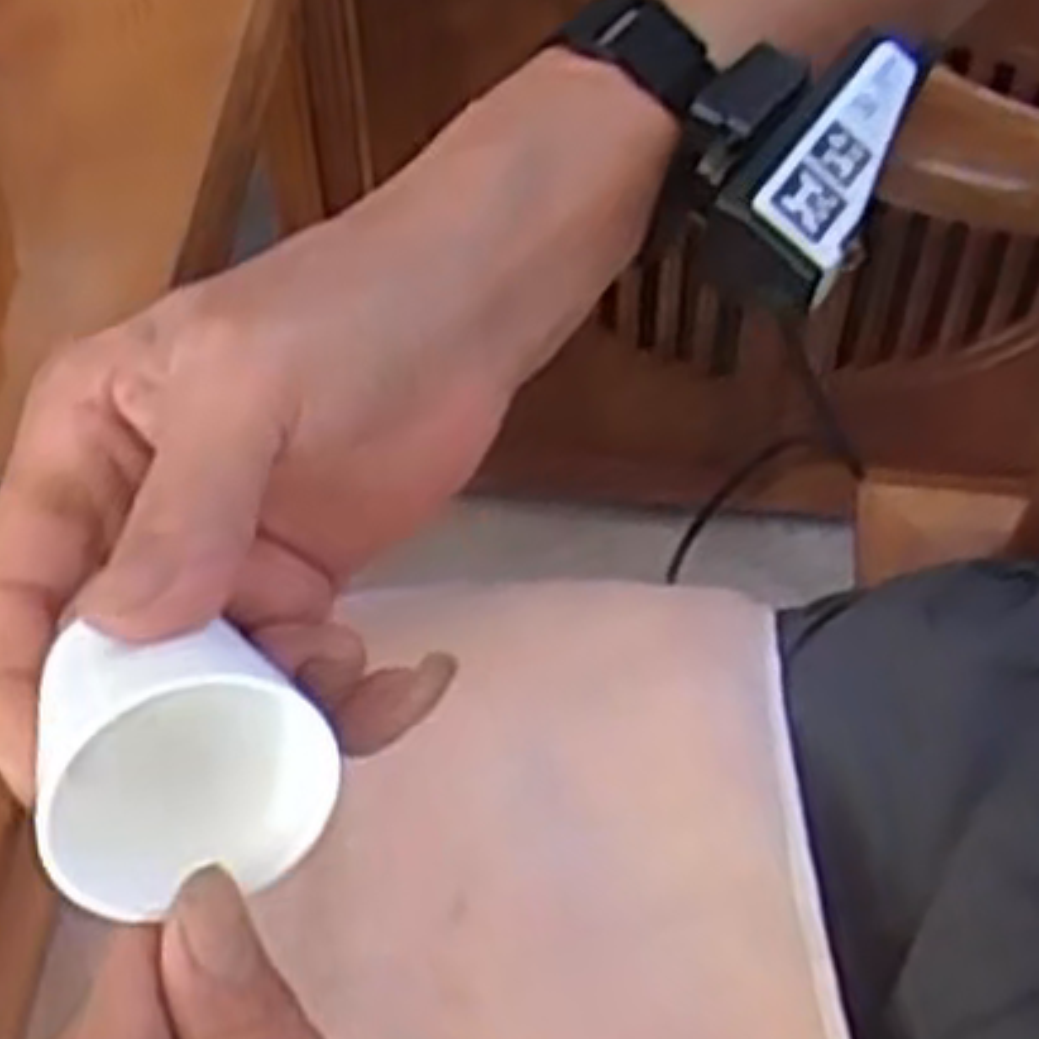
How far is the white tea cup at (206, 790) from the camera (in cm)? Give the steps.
Edge pixels: (35, 773), (342, 773)
True size ≈ 5.8 cm
Size in pixels = 342 - 35 = 307 px
Focal length ≈ 1780 px
Depth = focal length × true size / size in pixels = 1780 × 5.8 / 307 = 33.6 cm
